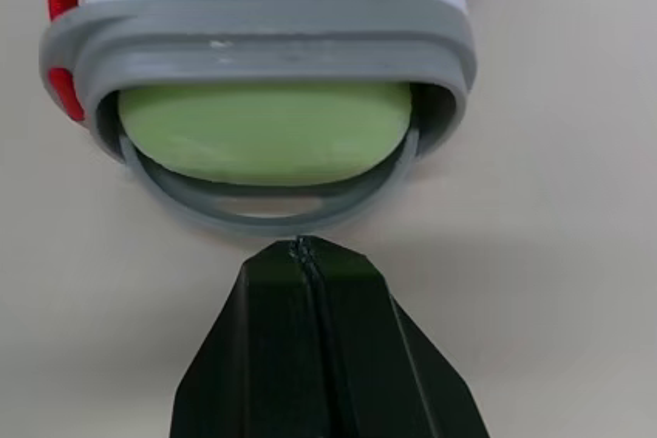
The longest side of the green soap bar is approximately 2 inches.
